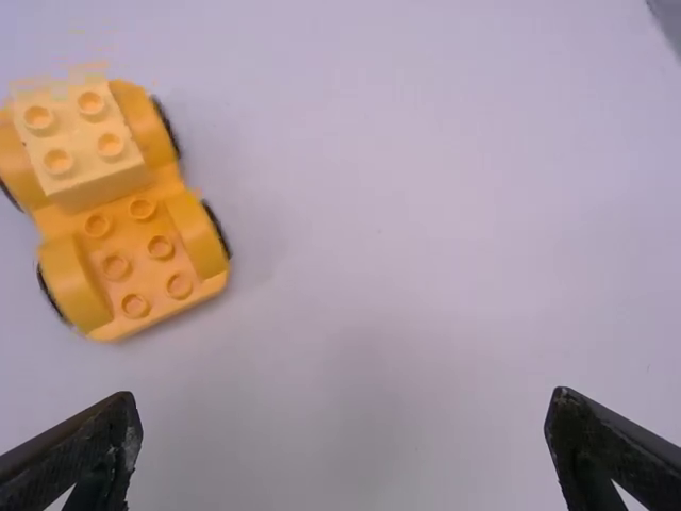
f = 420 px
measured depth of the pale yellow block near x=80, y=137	137 mm
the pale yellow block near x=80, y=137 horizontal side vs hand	Left
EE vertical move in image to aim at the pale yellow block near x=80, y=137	Up
